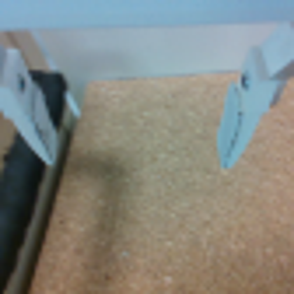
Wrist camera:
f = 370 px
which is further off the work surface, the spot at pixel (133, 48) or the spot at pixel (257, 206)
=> spot at pixel (133, 48)
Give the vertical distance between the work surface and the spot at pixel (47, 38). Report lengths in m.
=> 0.089
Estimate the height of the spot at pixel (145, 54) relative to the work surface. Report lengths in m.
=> 0.044
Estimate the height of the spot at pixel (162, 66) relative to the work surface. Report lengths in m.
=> 0.022
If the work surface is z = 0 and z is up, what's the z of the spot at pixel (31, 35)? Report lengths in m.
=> 0.101
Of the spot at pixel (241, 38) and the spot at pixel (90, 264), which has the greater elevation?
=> spot at pixel (241, 38)
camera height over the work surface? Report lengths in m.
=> 0.373
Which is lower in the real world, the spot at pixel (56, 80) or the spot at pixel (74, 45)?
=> spot at pixel (74, 45)
